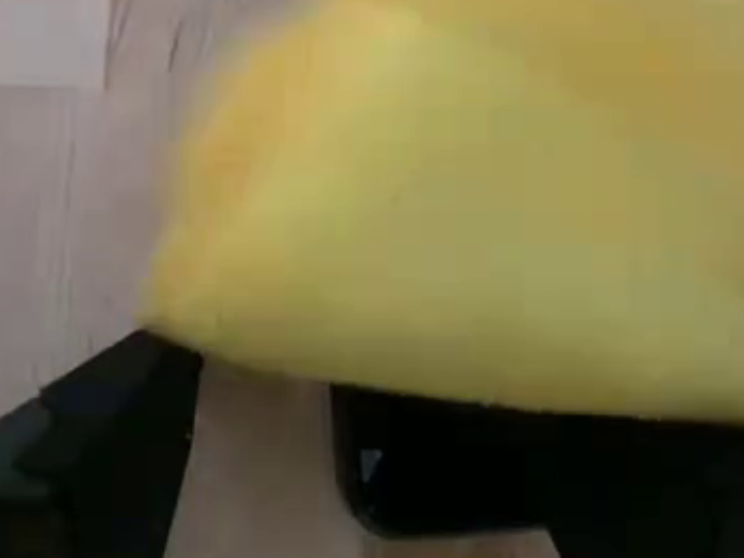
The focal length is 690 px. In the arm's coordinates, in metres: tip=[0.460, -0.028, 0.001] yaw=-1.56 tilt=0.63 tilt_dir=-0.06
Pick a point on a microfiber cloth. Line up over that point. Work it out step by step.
Microfiber cloth: pixel (563, 197)
Spot straight below the gripper: (354, 345)
Gap right in the picture ≈ 0.023 m
Gap up in the picture ≈ 0.016 m
Picture right, in the arm's axes = (cos(yaw), sin(yaw)) = (cos(-1.56), sin(-1.56)) = (0.011, -1.000)
Picture up, in the arm's axes = (-sin(yaw), cos(yaw)) = (1.000, 0.011)
Move = gap right * picture right + gap up * picture up = 0.023 * (0.011, -1.000) + 0.016 * (1.000, 0.011) = (0.016, -0.023) m
Target = tip + move = (0.460, -0.028) + (0.016, -0.023) = (0.476, -0.051) m
Distance to move = sqrt(0.016^2 + (-0.023)^2) = 0.028 m
Lined up before moving (within 0.02 m)? 0.028 >= 0.02, so no
